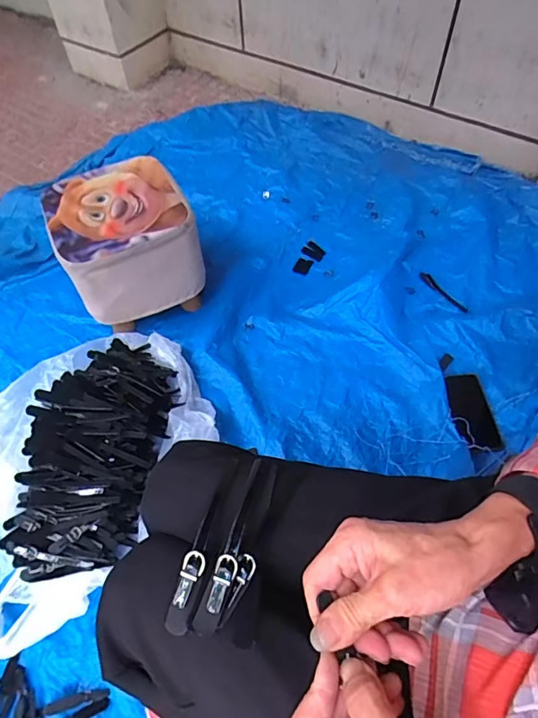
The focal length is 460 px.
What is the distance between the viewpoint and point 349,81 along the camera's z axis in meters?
1.375

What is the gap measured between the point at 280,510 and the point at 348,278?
770mm

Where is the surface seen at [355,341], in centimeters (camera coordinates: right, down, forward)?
(18.7, -3.7, 99.2)

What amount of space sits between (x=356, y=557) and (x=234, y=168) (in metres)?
1.245

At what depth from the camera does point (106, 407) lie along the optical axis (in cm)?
78.9

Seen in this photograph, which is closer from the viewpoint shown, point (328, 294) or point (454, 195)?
point (328, 294)

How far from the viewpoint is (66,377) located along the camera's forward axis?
2.663 feet

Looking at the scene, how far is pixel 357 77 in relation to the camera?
52.88 inches

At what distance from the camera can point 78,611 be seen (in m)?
0.707

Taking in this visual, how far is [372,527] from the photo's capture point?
0.922 ft

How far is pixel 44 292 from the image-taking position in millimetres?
1131

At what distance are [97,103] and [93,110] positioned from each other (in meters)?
0.031

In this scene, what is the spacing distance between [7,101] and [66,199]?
1.117 m

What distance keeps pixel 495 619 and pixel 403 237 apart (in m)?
0.989

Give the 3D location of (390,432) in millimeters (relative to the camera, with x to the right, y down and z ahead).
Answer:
(230, 139, 876)

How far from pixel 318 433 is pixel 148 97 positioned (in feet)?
4.493

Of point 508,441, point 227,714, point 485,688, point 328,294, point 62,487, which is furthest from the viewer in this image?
point 328,294

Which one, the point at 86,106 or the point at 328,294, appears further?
the point at 86,106

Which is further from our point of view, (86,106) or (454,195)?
(86,106)

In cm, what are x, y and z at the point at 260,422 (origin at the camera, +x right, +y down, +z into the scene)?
(-1.6, 12.2, 89.0)

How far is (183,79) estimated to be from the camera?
164.3 centimetres

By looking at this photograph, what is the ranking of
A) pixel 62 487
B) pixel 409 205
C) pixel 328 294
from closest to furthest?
pixel 62 487 < pixel 328 294 < pixel 409 205

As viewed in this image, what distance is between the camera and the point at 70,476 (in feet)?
2.453
